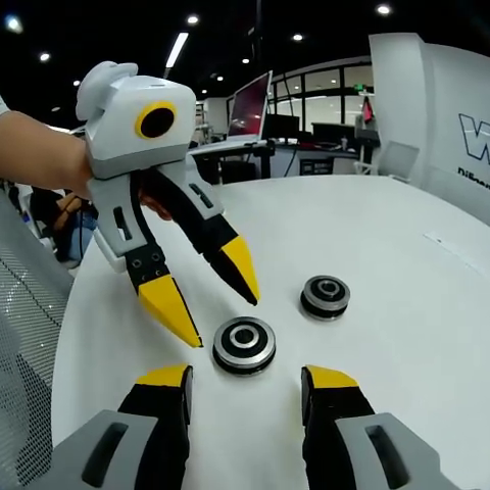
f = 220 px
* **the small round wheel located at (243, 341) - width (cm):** 4
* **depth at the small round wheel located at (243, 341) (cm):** 14
